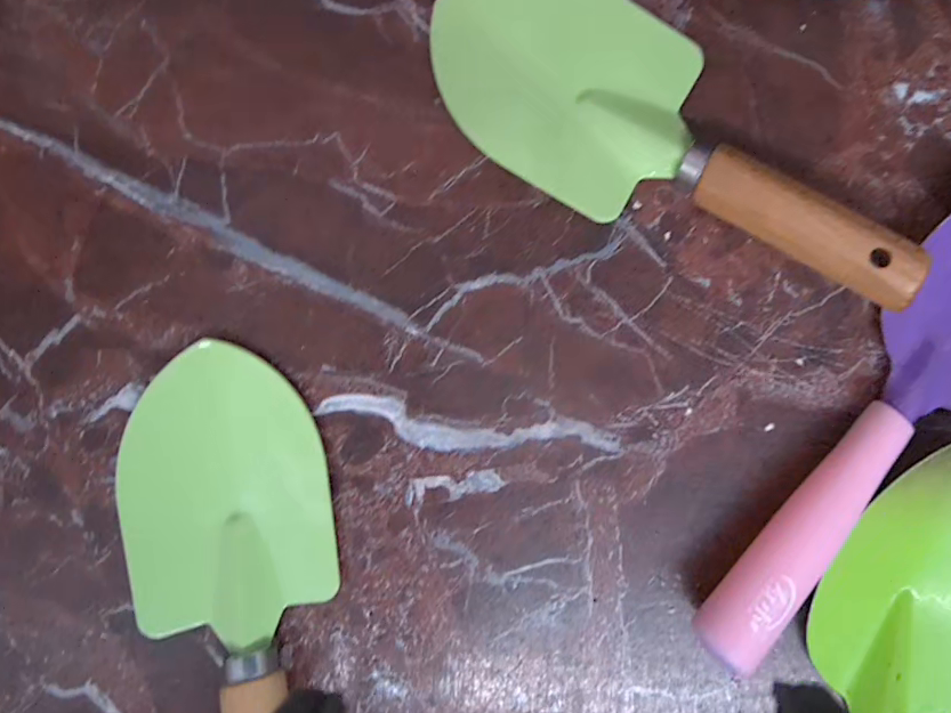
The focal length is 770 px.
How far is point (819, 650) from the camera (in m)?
0.279
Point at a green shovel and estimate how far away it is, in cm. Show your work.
Position in the image: (228, 528)
Endpoints: (126, 563), (334, 534)
Apparent span = √((334 − 126)² + (563 − 534)²) = 210 px
Real span ≈ 7.3 cm
Distance from the camera = focal length × real span / apparent span = 770 × 7.3 / 210 = 26.8 cm
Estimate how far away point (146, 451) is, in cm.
27.8
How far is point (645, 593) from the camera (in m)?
0.286
